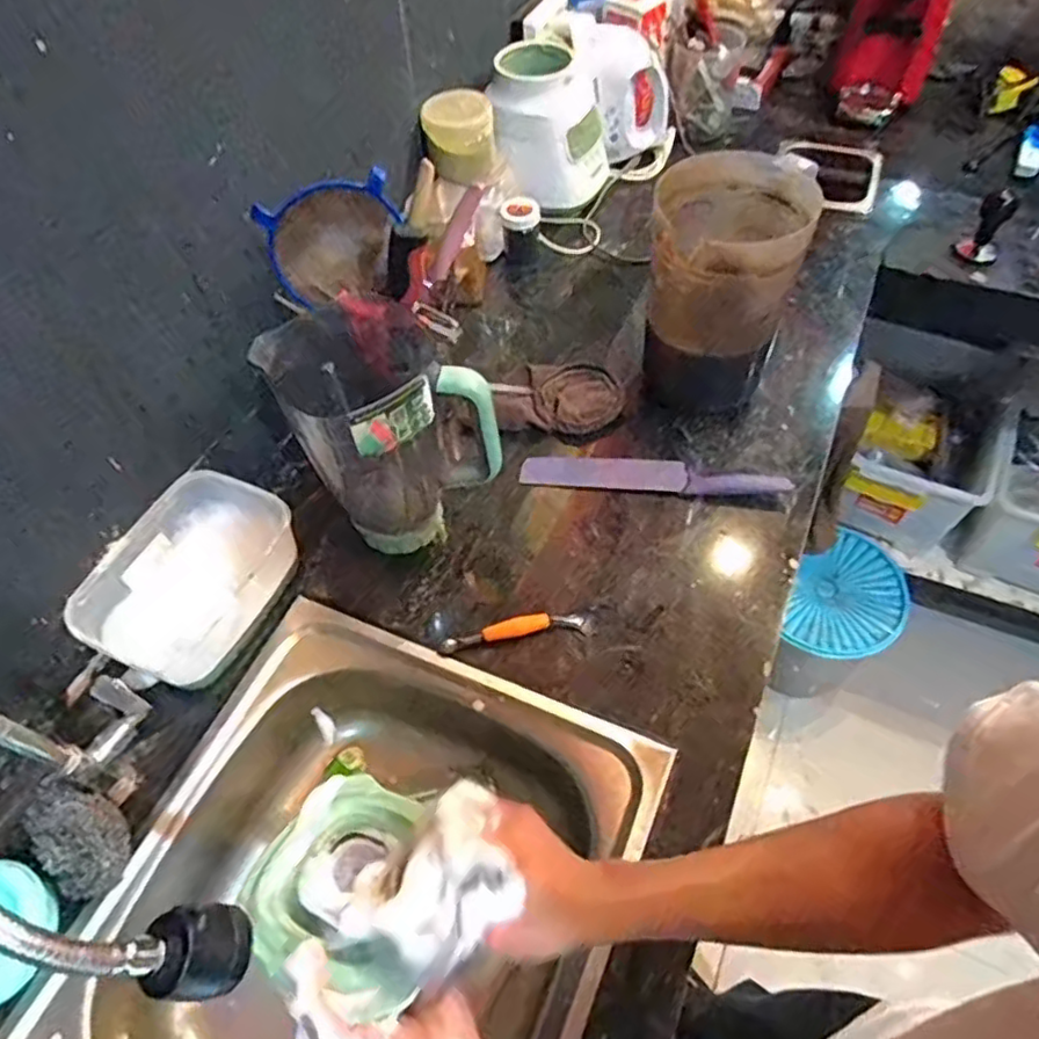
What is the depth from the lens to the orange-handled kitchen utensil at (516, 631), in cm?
70.5
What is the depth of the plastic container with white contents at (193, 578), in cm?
70.6
